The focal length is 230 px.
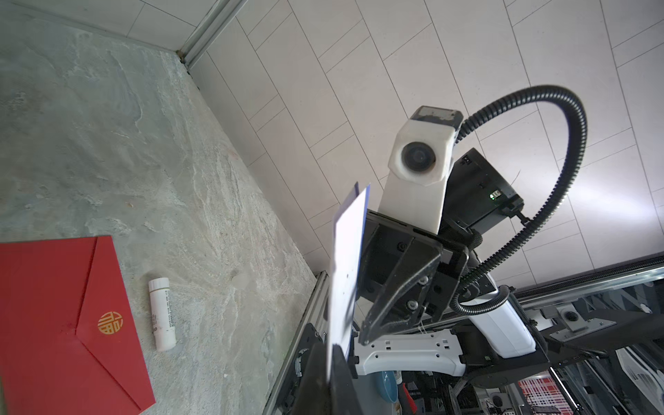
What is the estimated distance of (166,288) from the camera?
0.347 m

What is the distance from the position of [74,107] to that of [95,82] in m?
0.073

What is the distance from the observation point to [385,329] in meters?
0.156

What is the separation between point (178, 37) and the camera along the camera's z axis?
60.3cm

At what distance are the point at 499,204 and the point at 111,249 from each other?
472 mm

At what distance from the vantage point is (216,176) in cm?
55.5

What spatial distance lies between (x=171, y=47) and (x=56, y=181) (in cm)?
49.0

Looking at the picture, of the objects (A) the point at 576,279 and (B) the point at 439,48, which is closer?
(B) the point at 439,48

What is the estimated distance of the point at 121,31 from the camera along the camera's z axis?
1.645 ft

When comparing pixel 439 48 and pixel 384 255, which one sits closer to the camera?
pixel 384 255

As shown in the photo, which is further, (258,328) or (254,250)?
(254,250)

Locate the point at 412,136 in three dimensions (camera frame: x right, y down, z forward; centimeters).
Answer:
(6.0, -5.1, 15.1)

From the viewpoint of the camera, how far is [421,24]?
1.714 feet

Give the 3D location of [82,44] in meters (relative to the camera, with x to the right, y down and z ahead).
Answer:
(-0.421, -0.295, 0.412)

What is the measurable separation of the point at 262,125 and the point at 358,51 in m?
0.317

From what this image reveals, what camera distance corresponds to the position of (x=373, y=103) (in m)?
0.603

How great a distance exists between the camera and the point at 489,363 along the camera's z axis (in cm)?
38.9
